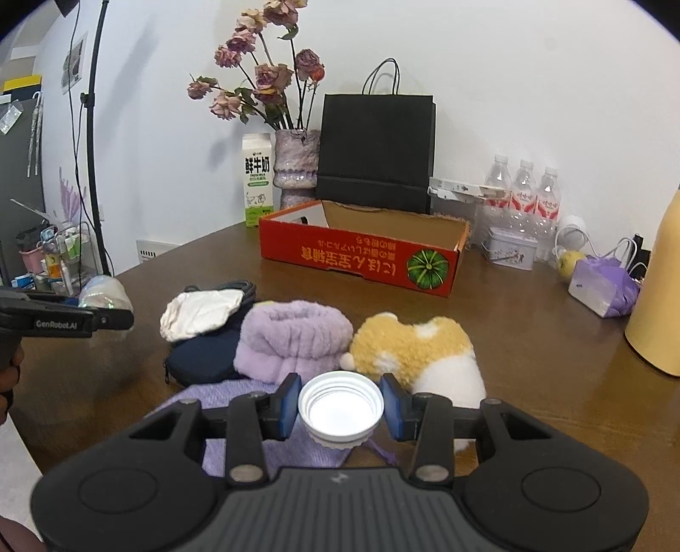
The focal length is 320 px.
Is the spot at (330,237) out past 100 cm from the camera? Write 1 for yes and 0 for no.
0
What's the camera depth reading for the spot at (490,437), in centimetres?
6.8 cm.
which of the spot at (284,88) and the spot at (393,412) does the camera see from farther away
The spot at (284,88).
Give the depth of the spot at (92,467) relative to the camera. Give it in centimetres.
4.4 cm.
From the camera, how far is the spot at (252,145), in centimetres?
66.8 cm.
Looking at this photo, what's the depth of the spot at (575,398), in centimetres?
24.5 cm.
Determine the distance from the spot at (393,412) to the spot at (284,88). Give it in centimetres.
69.6 cm.
